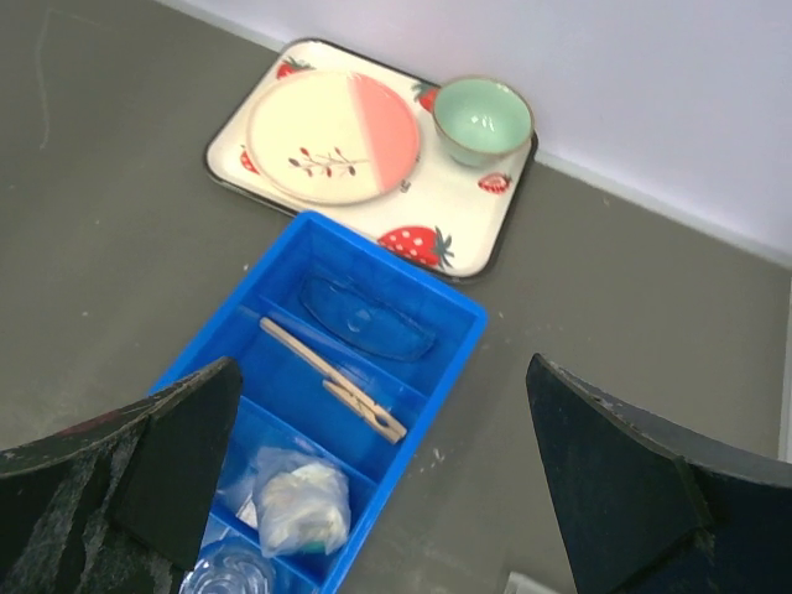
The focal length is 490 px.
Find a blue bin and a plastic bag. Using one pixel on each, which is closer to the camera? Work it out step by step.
Blue bin: pixel (397, 331), depth ≈ 50.1 cm
Plastic bag: pixel (301, 491), depth ≈ 39.7 cm
Depths: 39.7 < 50.1
Closer to the camera: plastic bag
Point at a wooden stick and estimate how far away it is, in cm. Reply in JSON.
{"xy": [353, 396], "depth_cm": 45.5}
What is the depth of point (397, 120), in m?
0.608
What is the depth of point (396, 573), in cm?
41.2
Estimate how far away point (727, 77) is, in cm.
48.2
